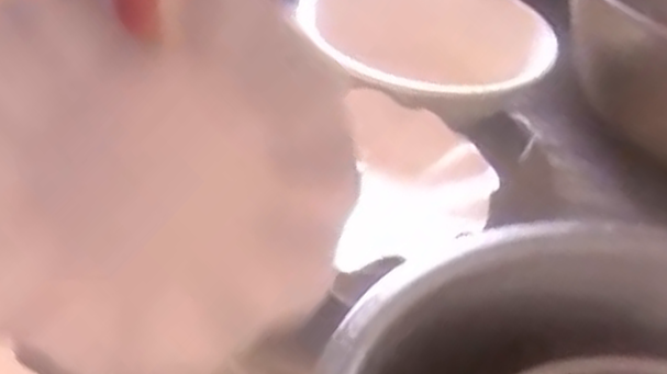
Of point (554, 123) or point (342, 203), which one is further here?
point (554, 123)

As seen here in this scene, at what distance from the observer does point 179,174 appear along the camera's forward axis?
439 millimetres

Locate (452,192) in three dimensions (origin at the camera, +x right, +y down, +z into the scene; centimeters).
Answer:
(8.7, 0.4, 64.1)

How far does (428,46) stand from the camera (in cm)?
83.6

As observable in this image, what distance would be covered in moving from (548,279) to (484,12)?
393 millimetres

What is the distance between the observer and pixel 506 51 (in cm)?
75.4

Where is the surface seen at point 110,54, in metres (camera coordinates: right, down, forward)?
(-0.117, -0.070, 0.442)

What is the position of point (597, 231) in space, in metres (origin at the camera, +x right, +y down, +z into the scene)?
(0.140, 0.024, 0.469)

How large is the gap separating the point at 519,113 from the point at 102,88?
1.475 feet

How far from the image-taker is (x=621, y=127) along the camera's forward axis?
805mm

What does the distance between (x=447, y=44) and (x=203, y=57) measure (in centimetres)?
40.6

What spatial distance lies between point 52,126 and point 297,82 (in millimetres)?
133

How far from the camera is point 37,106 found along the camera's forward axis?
0.443 metres

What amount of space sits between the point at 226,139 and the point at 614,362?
0.234 meters

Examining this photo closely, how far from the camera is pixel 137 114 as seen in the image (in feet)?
1.470

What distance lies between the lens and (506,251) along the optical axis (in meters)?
0.467

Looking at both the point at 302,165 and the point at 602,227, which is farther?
the point at 602,227

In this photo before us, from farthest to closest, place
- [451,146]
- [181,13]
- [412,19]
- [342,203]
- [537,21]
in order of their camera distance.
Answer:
1. [412,19]
2. [537,21]
3. [451,146]
4. [181,13]
5. [342,203]

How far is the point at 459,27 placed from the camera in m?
0.813

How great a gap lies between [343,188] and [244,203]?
0.169ft

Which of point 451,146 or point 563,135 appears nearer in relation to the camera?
point 451,146

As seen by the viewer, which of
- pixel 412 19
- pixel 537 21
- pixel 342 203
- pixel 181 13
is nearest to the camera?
pixel 342 203

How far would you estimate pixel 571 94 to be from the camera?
0.804m
